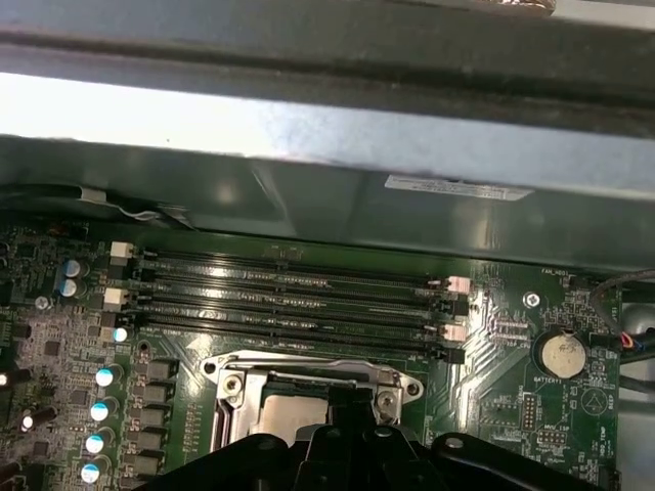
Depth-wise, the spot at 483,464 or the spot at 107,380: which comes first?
It's the spot at 483,464.
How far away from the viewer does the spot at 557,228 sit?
It's 11.8 centimetres away.
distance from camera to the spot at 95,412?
Approximately 17.6 centimetres.
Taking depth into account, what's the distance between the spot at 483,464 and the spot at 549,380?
I'd say 11.3 centimetres.
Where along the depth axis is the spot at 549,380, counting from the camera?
Roughly 18.7 centimetres.
